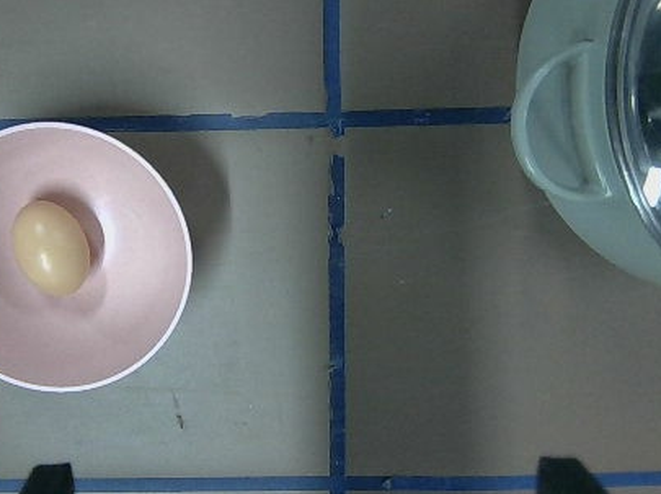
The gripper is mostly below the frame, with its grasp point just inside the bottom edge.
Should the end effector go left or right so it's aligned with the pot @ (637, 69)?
right
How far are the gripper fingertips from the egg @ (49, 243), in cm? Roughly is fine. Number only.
31
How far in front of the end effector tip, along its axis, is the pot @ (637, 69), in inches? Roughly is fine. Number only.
7
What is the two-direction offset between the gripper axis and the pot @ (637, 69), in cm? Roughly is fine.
right: 16, up: 10
